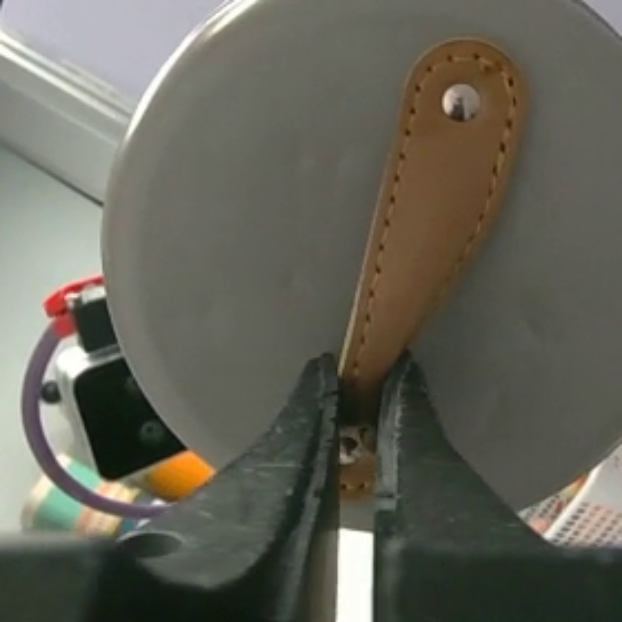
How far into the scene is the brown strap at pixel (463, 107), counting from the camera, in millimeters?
approximately 133 mm
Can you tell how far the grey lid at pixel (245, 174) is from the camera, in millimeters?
approximately 145 mm
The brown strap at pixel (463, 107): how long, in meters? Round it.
approximately 0.05 m
